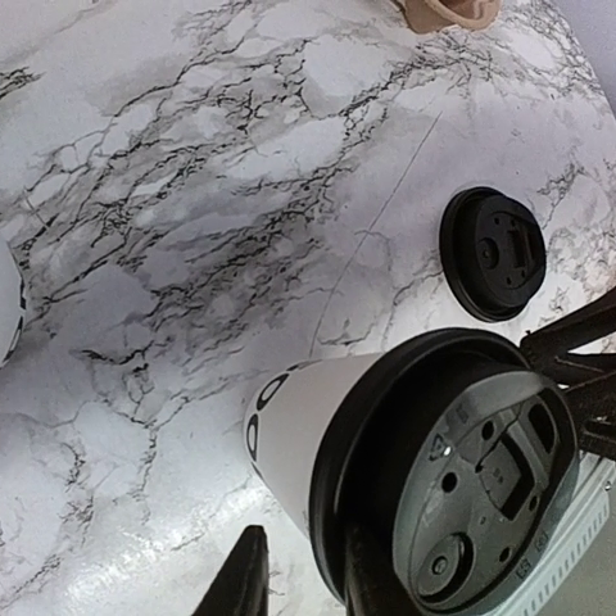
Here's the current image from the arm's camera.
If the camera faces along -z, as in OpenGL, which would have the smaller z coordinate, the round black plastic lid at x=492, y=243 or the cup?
the round black plastic lid
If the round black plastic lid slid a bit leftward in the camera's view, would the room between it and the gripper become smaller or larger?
smaller
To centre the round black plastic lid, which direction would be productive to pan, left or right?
right
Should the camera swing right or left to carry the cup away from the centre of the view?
left
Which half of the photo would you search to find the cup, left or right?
right
